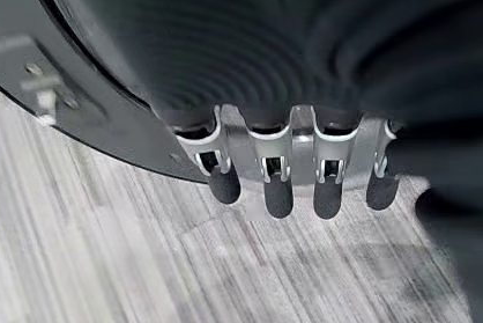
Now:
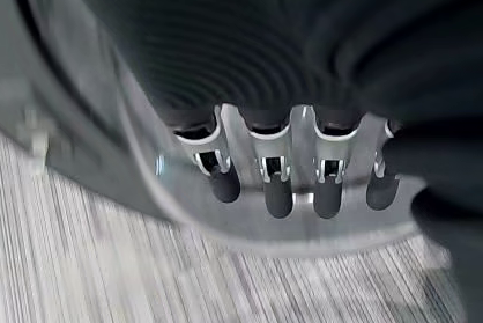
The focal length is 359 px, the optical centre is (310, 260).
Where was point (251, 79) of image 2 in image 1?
on the gripper
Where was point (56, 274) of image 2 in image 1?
[60, 242]
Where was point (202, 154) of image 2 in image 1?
on the gripper
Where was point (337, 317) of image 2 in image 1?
[344, 263]
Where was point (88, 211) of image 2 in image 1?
[83, 179]
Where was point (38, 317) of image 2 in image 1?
[49, 285]
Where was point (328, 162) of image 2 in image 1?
on the gripper
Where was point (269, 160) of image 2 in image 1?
on the gripper
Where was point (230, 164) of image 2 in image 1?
on the gripper
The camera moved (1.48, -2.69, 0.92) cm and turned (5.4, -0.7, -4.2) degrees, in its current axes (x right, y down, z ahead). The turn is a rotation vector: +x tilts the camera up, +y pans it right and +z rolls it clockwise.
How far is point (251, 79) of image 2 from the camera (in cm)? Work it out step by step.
Match in image 1: it moves with the camera, so can't triangulate
Estimated depth ≈ 6.8 cm
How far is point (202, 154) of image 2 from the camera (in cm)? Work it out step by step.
Match in image 1: it moves with the camera, so can't triangulate
Estimated depth ≈ 14.4 cm
